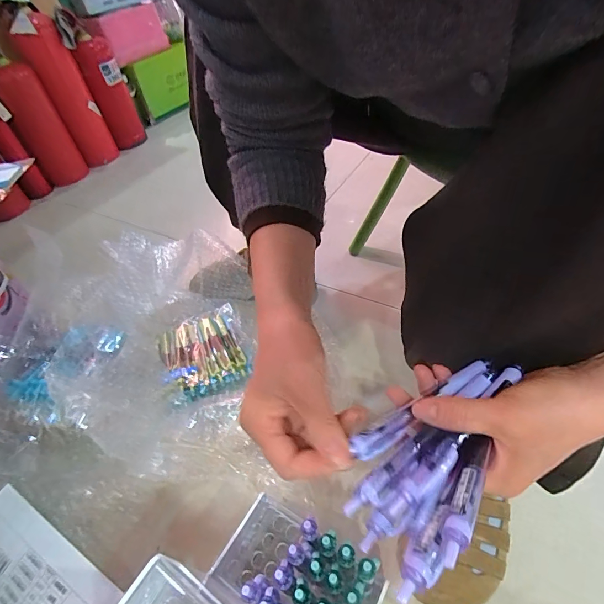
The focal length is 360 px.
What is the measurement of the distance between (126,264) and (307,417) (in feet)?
1.720

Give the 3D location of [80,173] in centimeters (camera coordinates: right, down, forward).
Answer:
(-72.7, -42.3, 119.3)

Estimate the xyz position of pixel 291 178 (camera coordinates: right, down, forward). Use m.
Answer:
(-0.010, -0.115, 0.337)

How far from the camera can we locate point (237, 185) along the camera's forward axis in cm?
35.3

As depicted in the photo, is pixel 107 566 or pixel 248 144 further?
pixel 107 566

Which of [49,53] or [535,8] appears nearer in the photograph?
[535,8]

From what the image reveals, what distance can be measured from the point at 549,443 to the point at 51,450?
58.0 centimetres

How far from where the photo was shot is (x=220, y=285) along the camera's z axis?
0.643 meters

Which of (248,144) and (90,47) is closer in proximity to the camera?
(248,144)

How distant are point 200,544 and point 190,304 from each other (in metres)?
0.368

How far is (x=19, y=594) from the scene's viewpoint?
1.245ft

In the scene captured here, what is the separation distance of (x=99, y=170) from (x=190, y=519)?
1194mm

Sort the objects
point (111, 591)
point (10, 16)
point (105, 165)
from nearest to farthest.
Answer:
1. point (111, 591)
2. point (10, 16)
3. point (105, 165)

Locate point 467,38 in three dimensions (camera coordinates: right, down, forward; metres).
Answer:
(0.083, -0.132, 0.182)

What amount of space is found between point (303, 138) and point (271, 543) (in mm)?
391

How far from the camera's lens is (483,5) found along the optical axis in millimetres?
170

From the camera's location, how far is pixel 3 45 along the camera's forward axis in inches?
38.82

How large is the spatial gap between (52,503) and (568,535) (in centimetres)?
58.4

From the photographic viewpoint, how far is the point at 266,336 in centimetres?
26.6

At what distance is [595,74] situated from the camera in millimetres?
162

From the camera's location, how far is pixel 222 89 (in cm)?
30.6

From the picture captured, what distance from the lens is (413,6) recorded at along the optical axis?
185 millimetres

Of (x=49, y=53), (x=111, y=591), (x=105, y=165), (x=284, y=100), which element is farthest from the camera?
(x=105, y=165)
